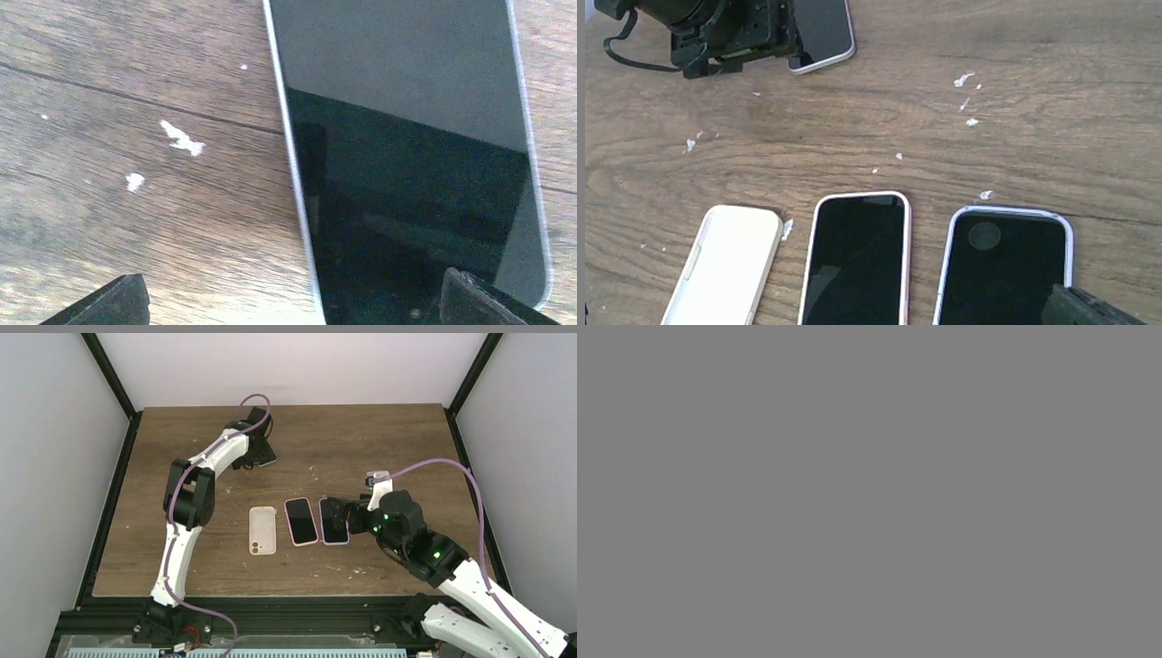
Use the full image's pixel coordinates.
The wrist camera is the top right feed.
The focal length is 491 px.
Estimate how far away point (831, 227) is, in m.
0.376
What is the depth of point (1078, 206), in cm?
32.2
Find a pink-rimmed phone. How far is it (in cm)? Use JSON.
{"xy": [852, 300], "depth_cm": 33.7}
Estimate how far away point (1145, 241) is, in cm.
29.5
